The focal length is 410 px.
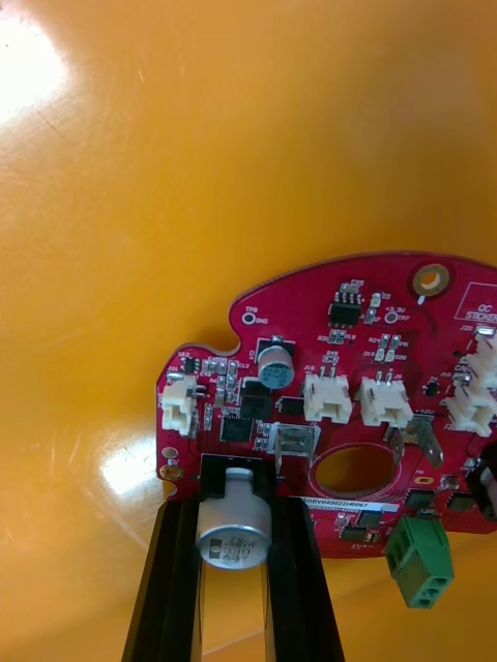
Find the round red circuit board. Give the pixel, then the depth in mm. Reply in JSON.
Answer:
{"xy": [311, 310], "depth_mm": 76}

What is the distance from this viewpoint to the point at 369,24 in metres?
0.065

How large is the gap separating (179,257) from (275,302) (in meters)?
0.020

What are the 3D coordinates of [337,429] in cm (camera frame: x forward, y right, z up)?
(9.0, 2.2, -2.4)

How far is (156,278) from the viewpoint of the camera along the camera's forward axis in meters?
0.079

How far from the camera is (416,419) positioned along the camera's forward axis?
88 mm

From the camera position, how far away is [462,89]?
7.0cm

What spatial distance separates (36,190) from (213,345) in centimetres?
4.4

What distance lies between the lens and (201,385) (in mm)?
84

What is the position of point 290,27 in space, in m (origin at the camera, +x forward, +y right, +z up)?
(0.064, 0.008, 0.047)

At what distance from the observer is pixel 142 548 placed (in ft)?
0.357

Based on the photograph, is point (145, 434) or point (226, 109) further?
point (145, 434)

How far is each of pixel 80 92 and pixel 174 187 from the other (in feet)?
0.068

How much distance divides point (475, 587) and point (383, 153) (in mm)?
127

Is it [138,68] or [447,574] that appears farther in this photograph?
[447,574]

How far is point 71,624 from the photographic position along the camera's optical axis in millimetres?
118

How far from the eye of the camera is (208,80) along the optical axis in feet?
0.216
